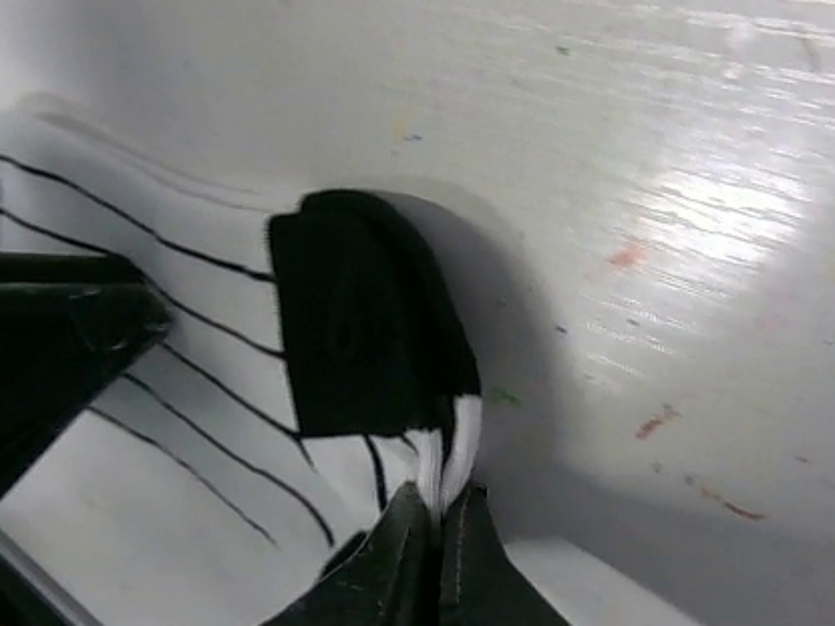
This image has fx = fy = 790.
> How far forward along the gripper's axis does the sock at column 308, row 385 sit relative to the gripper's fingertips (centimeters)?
About 2.6 centimeters
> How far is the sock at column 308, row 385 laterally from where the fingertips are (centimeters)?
Left 2.8 centimeters
